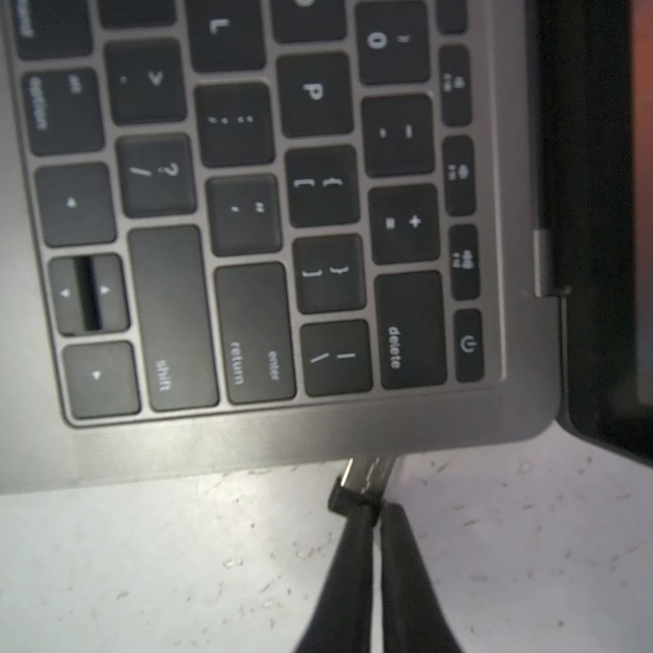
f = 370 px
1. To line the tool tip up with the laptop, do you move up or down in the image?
up
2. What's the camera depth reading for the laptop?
87 millimeters
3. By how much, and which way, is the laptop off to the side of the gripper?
33 millimeters left
